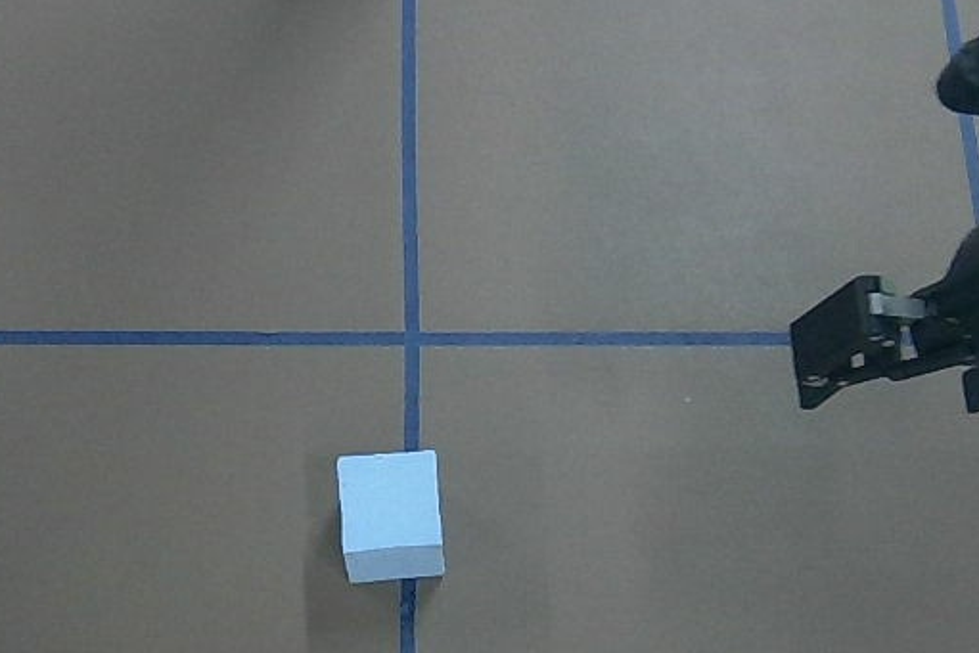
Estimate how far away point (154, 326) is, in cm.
90.1
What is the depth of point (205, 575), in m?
0.842
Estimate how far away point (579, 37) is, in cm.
98.6
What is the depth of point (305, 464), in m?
0.863
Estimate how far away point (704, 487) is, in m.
0.865
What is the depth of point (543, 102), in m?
0.974
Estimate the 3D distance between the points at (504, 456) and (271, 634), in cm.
18.8
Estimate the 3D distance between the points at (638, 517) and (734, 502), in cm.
6.3
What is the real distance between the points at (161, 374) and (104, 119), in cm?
20.8
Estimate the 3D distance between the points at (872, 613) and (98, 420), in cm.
51.1
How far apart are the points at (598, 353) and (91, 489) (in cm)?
34.4
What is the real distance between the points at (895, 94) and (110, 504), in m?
0.632
